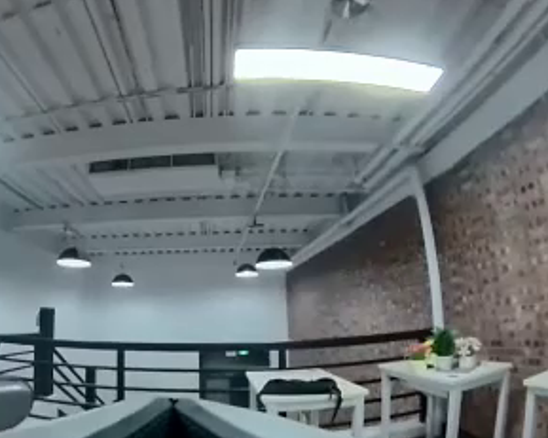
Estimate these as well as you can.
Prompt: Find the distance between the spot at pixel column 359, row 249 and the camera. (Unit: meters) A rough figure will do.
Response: roughly 4.4 m

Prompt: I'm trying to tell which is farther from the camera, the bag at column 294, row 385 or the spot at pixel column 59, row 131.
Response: the spot at pixel column 59, row 131

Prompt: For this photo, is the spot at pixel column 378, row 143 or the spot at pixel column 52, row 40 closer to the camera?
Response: the spot at pixel column 52, row 40

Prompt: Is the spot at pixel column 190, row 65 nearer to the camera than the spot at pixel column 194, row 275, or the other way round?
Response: the spot at pixel column 190, row 65

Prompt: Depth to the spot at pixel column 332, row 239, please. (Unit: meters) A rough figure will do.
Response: roughly 5.3 m

